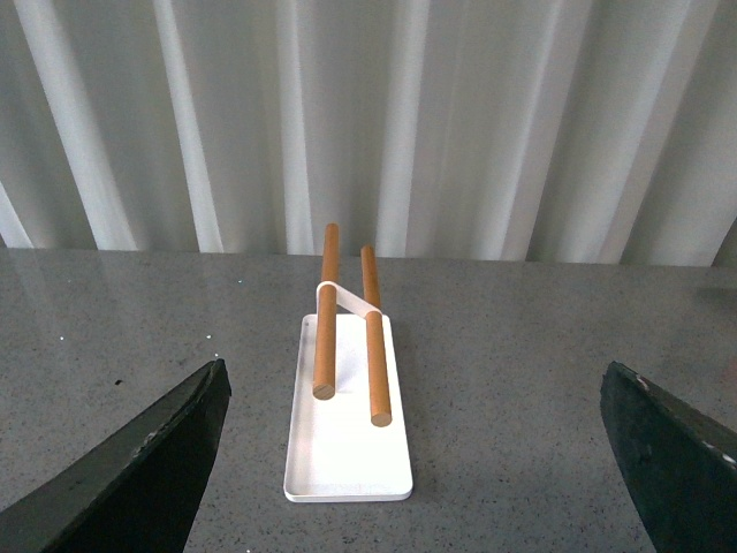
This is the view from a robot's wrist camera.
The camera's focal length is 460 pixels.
Estimate how far the surface at 559,230 lies from the surface at 270,62 in the physical scene.
A: 34.8in
B: 20.4in

B

Relative to the camera, is the surface at 386,471 farther off than the surface at 518,150?
A: Yes
B: No

B

In this picture, how far from the camera is the surface at 278,289?
A: 17.6in
B: 12.1in
C: 25.5in

C

